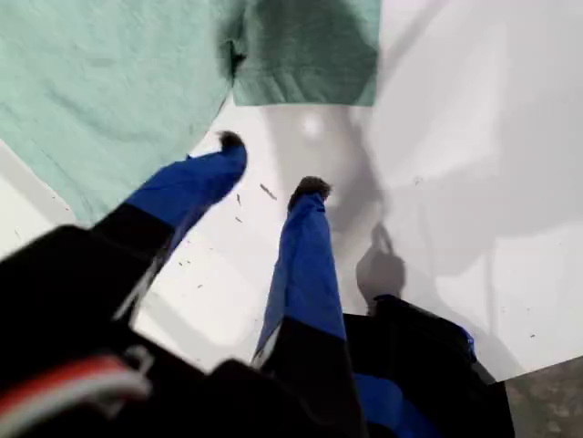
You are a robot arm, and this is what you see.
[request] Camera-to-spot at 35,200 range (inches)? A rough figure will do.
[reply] 15 inches
